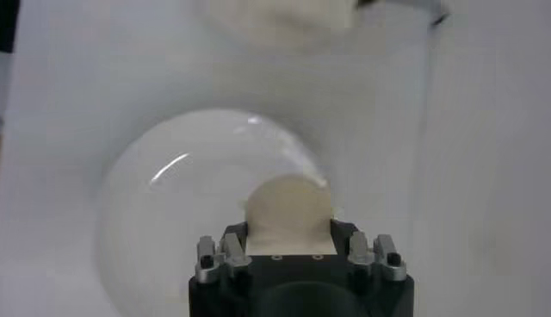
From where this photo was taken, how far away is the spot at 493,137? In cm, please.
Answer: 54
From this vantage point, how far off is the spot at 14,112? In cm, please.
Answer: 32
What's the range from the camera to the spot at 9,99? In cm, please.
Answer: 32
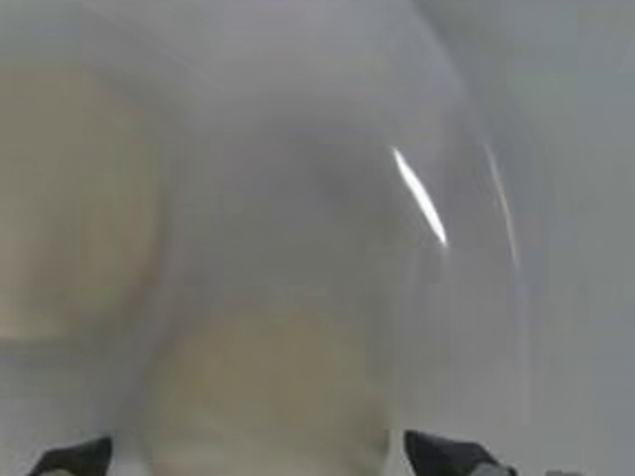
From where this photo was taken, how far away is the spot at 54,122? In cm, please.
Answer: 21
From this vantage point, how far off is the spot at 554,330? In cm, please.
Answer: 28
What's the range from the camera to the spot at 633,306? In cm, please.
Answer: 30
